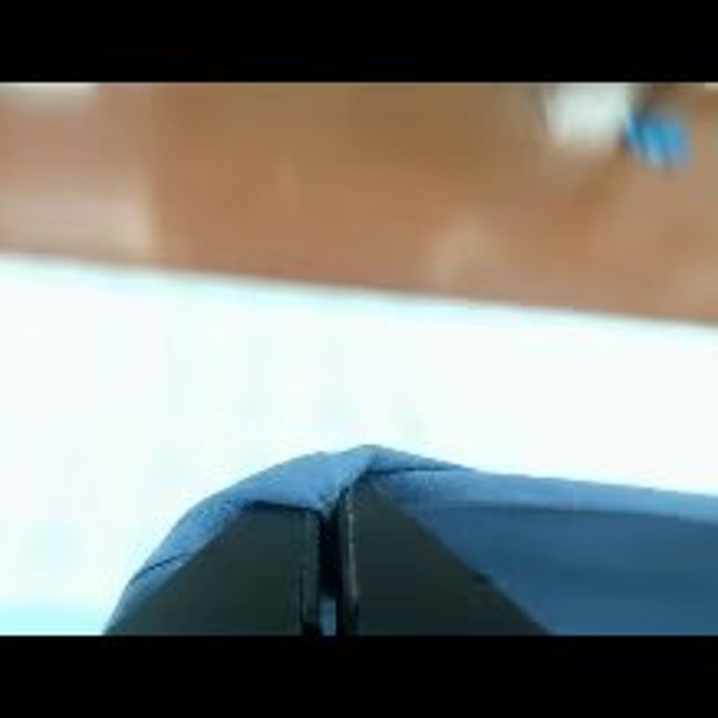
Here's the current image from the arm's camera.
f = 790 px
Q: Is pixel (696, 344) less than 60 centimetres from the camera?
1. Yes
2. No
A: 2
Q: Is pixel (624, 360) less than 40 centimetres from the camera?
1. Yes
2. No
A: 2
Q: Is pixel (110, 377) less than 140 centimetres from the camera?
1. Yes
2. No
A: 1
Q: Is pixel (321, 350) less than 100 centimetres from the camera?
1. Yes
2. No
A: 1
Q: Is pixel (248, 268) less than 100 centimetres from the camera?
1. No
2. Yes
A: 2
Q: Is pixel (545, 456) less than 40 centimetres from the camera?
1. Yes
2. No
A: 2
